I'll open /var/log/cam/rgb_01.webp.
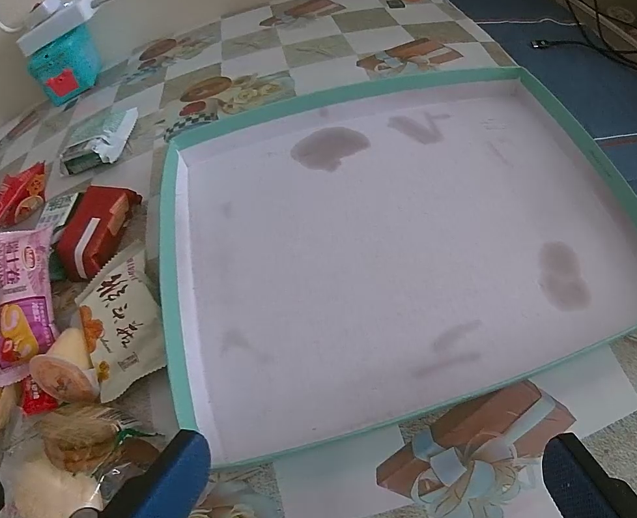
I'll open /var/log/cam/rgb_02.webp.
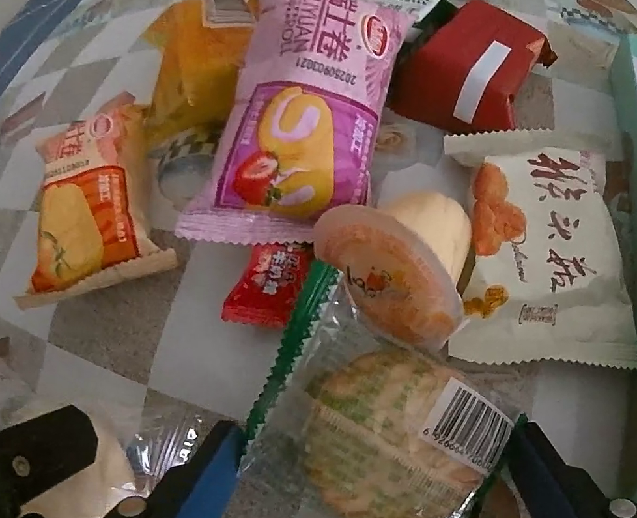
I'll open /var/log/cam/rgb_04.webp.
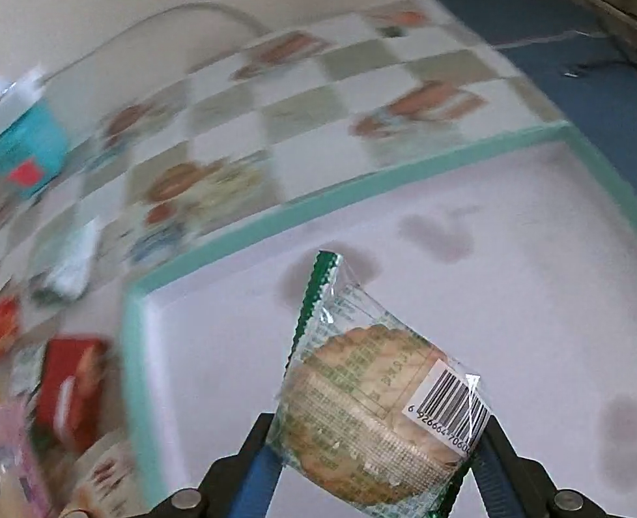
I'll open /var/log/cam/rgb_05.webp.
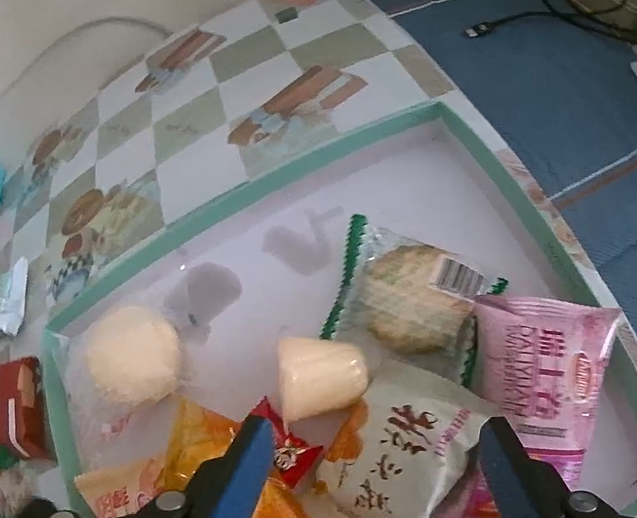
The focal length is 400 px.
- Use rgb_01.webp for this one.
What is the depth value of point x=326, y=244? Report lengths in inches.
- Point x=326, y=244 sits about 9.6 in away.
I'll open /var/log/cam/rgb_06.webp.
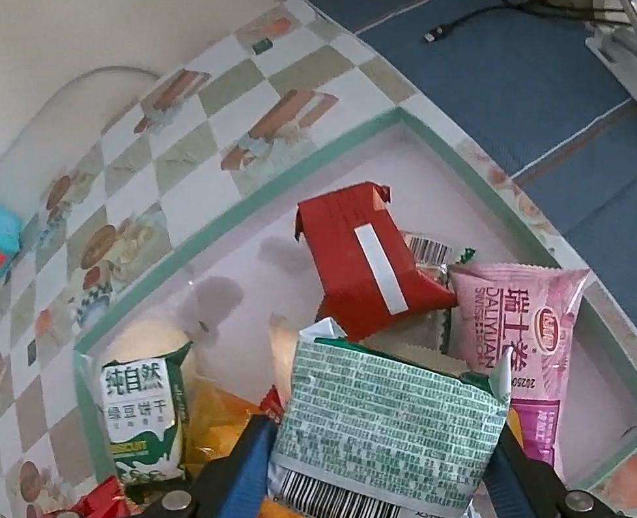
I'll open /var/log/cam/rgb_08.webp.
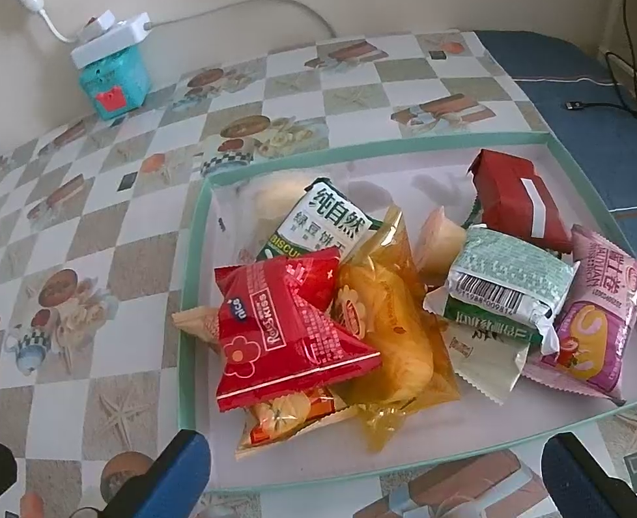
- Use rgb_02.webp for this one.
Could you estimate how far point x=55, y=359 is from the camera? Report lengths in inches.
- I'd estimate 5.8 in.
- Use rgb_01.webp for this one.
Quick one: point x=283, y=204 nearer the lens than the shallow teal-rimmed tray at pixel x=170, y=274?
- No
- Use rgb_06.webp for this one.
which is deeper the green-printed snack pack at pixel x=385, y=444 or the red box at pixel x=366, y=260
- That's the red box.
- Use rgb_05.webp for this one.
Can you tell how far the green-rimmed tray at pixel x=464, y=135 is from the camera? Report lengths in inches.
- About 8.0 in from the camera.
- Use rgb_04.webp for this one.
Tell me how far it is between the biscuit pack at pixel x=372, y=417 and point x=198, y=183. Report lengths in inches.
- Approximately 10.2 in.
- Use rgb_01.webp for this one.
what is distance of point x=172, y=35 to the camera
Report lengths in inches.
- Depth: 18.5 in.
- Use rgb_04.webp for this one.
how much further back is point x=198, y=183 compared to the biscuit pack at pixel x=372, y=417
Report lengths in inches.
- My estimate is 8.5 in.
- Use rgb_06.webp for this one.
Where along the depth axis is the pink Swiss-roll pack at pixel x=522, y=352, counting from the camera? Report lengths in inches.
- The pink Swiss-roll pack at pixel x=522, y=352 sits about 5.4 in away.
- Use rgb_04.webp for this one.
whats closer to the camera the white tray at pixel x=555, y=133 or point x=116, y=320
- Should be the white tray at pixel x=555, y=133.
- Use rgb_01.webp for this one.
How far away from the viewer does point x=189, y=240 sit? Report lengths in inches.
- Its depth is about 10.3 in.
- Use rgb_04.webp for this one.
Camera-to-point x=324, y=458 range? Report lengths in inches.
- It's 3.4 in away.
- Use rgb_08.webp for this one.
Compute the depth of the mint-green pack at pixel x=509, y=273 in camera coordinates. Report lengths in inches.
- The depth is 7.3 in.
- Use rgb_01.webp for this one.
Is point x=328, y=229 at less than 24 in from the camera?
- Yes
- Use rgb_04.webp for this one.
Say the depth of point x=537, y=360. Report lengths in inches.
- Close to 6.6 in.
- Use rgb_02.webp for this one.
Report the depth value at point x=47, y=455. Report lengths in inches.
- Depth: 3.1 in.
